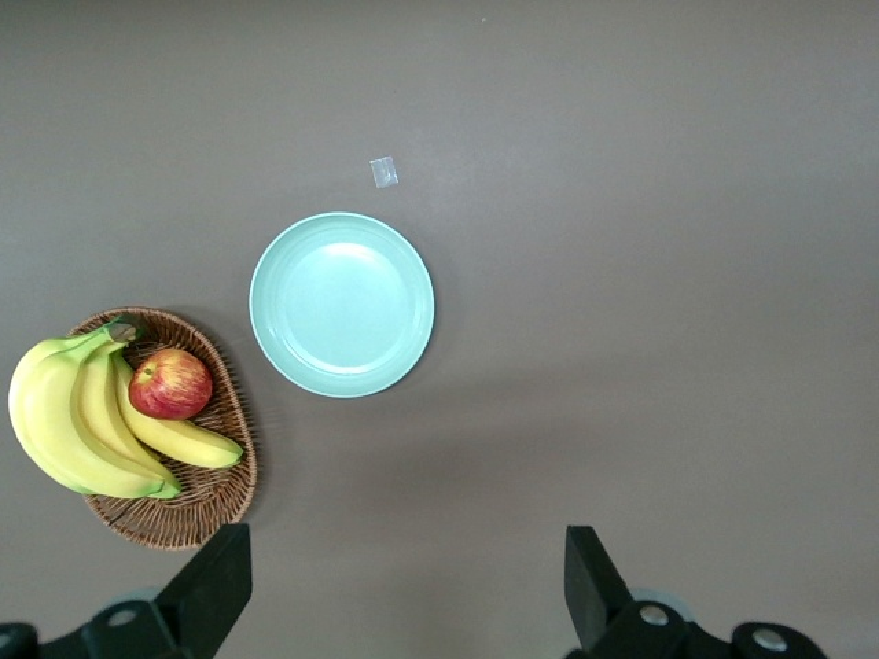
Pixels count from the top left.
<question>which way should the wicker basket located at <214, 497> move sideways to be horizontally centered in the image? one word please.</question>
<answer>right</answer>
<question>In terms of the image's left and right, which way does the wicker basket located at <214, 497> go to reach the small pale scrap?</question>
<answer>right</answer>
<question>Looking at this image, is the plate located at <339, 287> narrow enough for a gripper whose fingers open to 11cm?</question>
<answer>No</answer>
